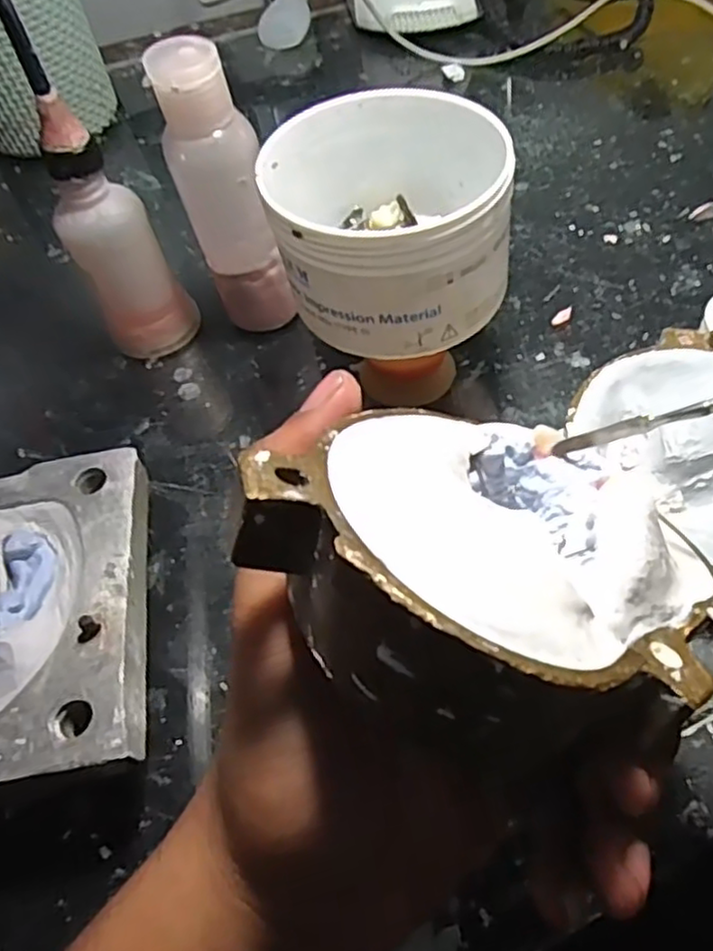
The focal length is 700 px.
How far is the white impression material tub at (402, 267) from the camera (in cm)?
27.2
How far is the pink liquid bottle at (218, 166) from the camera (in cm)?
30.5
